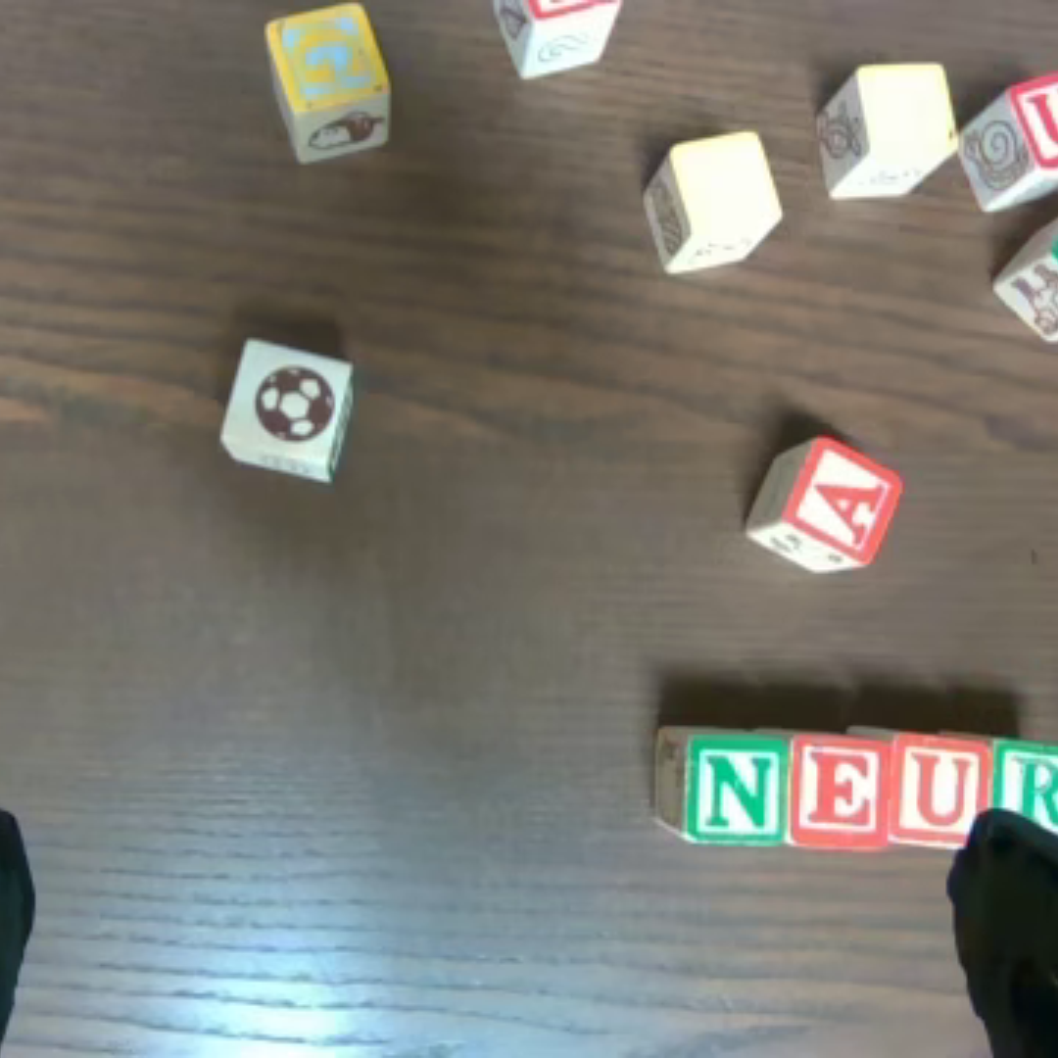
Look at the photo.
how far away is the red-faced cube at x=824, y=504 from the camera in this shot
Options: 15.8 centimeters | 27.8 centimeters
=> 27.8 centimeters
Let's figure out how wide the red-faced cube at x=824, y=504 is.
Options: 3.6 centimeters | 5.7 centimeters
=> 3.6 centimeters
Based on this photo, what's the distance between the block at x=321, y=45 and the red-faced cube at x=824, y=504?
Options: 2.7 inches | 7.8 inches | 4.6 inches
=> 7.8 inches
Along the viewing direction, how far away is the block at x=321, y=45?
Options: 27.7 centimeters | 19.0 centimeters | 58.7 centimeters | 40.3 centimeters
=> 27.7 centimeters
